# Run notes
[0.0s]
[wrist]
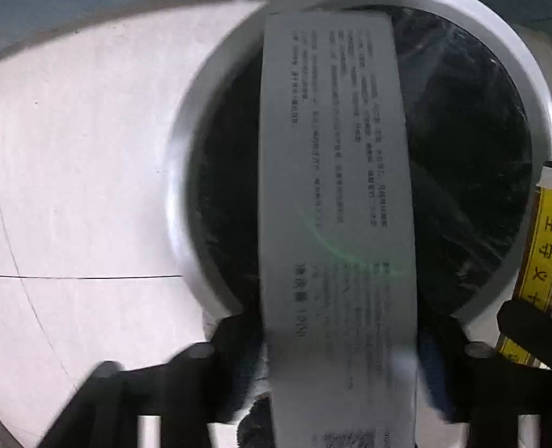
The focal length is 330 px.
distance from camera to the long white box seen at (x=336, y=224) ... 4 inches
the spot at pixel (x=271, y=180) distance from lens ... 4 inches
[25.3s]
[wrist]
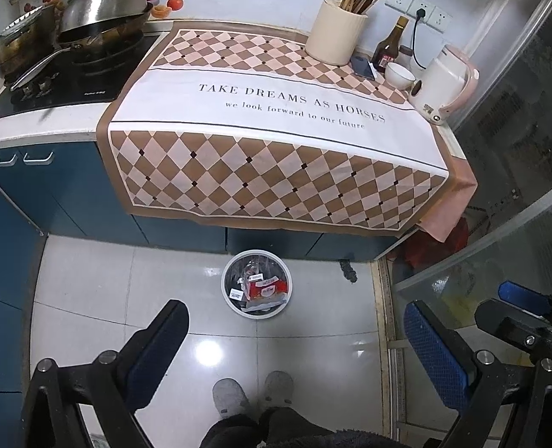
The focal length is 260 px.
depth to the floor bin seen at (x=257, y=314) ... 33 inches
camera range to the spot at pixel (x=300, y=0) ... 25 inches
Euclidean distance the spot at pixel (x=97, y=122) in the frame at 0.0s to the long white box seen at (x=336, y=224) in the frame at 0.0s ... 18 inches
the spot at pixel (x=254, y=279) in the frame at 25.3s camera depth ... 40 inches
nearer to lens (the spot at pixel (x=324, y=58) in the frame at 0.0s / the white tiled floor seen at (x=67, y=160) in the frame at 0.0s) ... The spot at pixel (x=324, y=58) in the frame at 0.0s
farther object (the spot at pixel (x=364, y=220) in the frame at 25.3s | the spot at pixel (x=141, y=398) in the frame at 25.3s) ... The spot at pixel (x=364, y=220) in the frame at 25.3s
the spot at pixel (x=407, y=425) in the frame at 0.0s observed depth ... 3 inches
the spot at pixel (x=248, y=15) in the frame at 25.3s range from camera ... 28 inches
